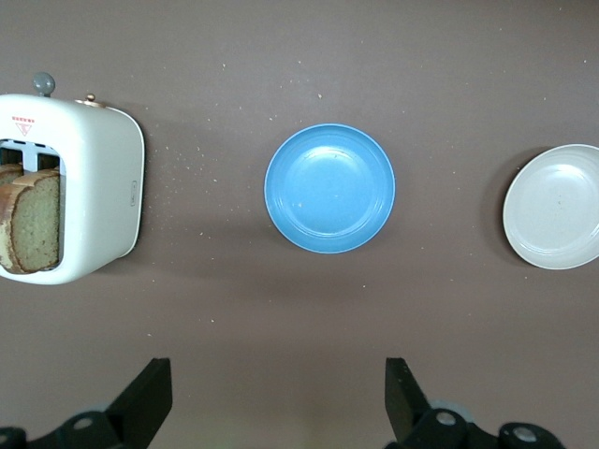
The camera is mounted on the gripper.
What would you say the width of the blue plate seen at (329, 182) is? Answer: Maybe 19.8 cm.
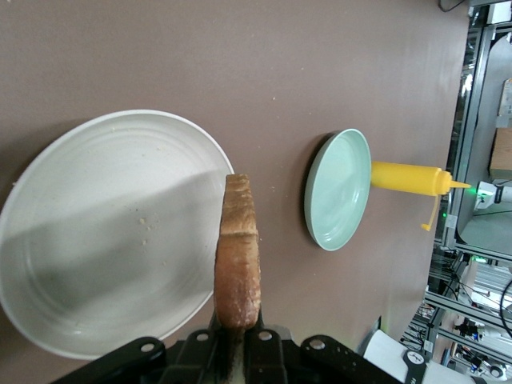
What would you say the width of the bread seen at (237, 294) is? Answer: Maybe 1.7 cm.
